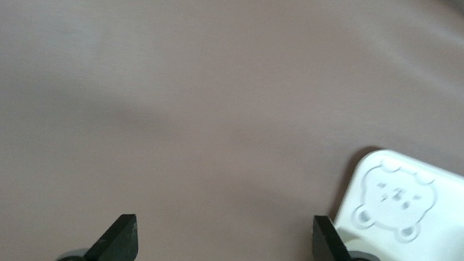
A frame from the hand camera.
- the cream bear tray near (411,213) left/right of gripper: right
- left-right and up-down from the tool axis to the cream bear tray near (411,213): 0.223 m right, 0.077 m down
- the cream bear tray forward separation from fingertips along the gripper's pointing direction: 0.206 m
